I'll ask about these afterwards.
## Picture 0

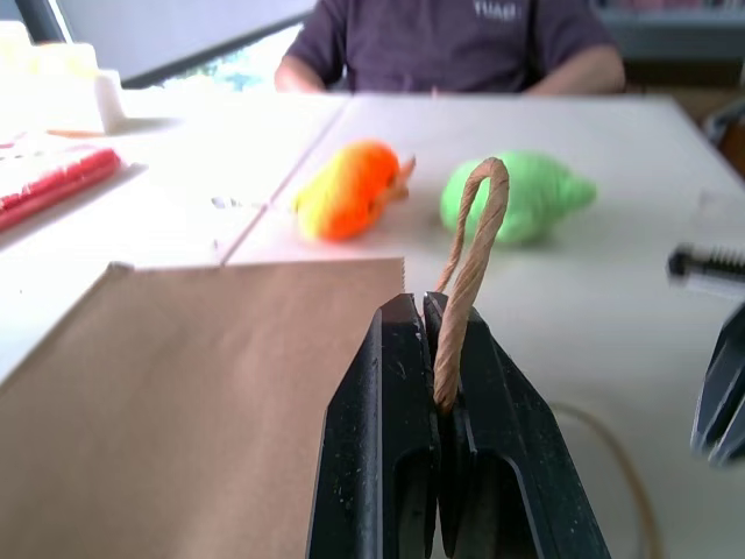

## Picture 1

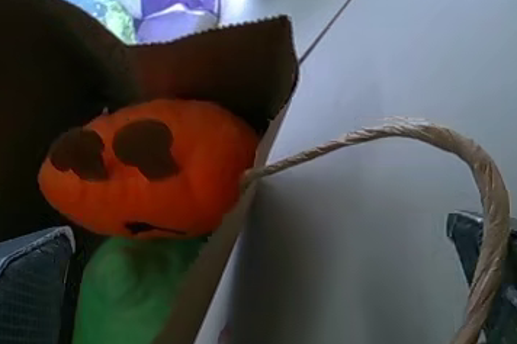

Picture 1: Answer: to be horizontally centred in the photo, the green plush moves right.
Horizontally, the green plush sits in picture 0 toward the right.
